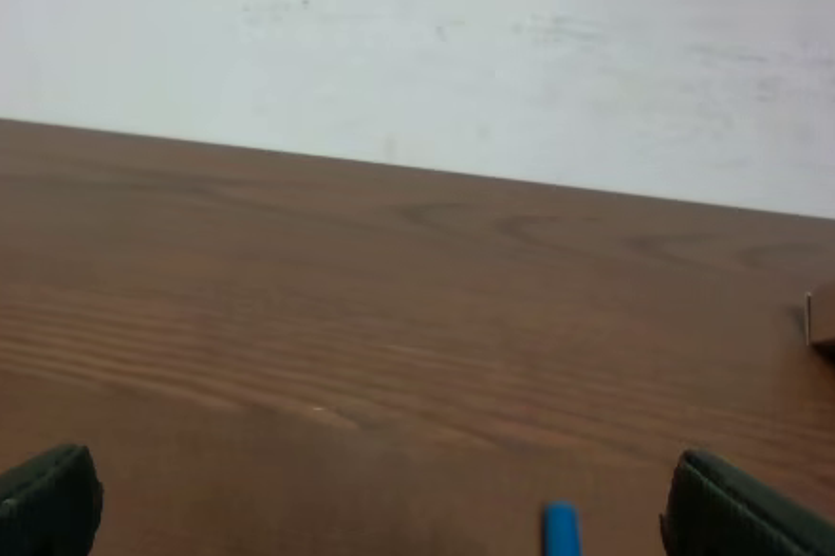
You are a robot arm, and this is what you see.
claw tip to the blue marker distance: 0.208 m
